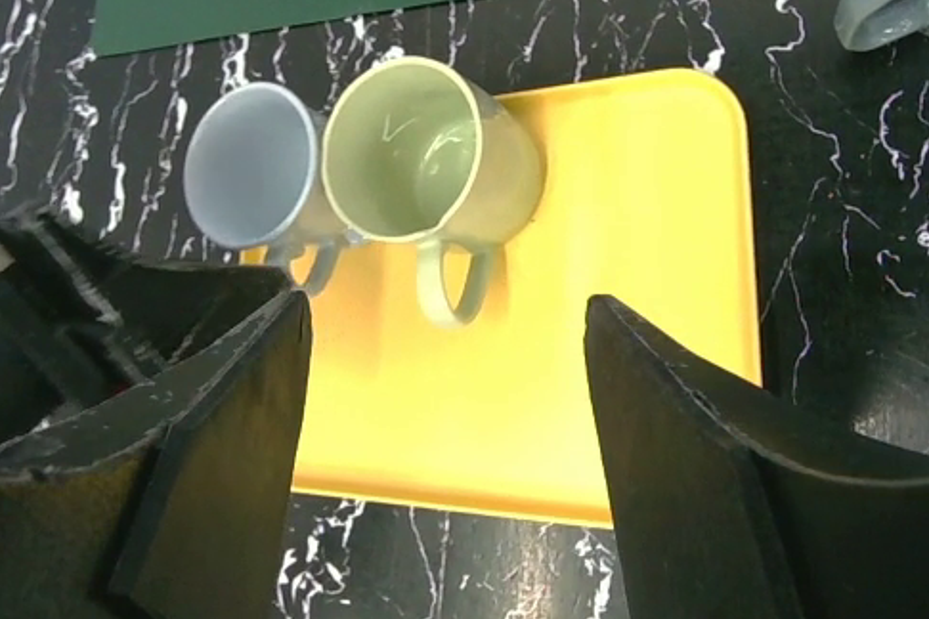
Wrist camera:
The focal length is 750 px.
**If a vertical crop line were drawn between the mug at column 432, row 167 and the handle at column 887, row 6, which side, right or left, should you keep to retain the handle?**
Right

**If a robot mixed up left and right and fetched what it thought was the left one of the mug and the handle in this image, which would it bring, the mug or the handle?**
The handle

